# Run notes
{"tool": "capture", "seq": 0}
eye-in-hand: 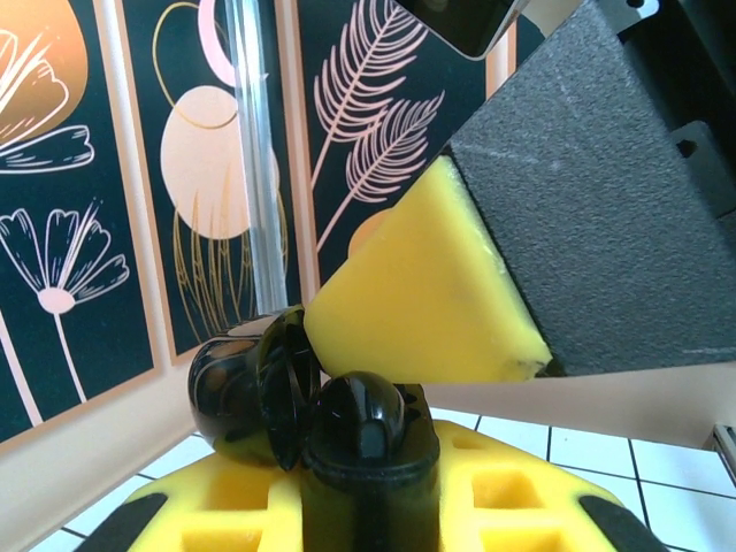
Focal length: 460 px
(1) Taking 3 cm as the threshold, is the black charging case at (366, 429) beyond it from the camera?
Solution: Yes.
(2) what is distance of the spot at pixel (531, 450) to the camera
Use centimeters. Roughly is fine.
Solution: 60
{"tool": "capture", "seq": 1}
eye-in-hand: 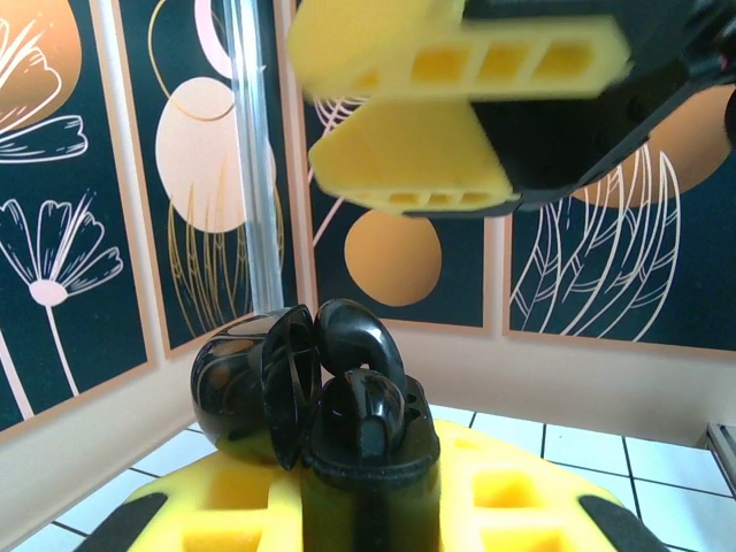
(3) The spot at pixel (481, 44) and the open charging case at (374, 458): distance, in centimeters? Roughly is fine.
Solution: 7
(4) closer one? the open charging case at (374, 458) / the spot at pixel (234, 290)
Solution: open charging case at (374, 458)
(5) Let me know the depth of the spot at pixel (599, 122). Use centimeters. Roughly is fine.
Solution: 13
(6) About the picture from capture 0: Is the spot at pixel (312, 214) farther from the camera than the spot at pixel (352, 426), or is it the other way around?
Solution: spot at pixel (312, 214)
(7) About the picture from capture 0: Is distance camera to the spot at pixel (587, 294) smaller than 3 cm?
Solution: No.
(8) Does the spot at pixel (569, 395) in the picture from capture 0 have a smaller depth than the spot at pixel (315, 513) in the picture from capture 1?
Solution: No.
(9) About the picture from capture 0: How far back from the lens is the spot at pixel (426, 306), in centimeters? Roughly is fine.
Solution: 7
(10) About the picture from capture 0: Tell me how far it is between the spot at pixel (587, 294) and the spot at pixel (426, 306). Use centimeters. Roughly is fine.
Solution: 2
